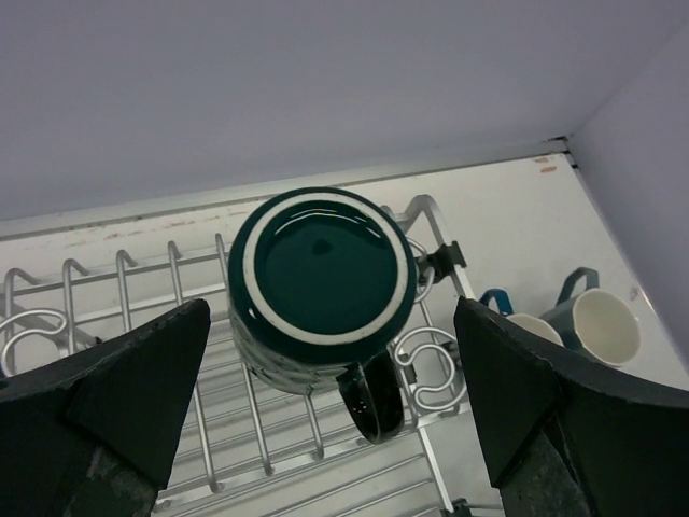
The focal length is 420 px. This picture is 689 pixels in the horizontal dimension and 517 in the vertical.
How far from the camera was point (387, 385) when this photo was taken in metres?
0.187

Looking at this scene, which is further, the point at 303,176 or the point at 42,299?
the point at 303,176

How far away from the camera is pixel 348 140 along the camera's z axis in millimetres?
554

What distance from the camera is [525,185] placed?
2.137ft

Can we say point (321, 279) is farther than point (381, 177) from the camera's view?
No

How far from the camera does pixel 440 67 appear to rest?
1.568 feet

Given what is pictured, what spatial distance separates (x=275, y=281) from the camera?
17.3cm

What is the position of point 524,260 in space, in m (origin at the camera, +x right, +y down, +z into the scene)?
(0.246, -0.002, 0.594)

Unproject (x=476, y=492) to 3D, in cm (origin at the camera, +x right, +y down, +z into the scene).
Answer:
(13.7, 25.4, 45.7)

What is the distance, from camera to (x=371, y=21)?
1.290 ft

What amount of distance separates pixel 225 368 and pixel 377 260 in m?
0.338

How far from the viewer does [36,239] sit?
48.1cm

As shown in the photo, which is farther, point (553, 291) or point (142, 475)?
point (553, 291)

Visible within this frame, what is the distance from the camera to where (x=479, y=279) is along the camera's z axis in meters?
0.567

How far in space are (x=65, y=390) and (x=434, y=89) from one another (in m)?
0.517

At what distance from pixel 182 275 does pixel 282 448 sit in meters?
0.227

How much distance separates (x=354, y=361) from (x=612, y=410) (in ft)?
0.374
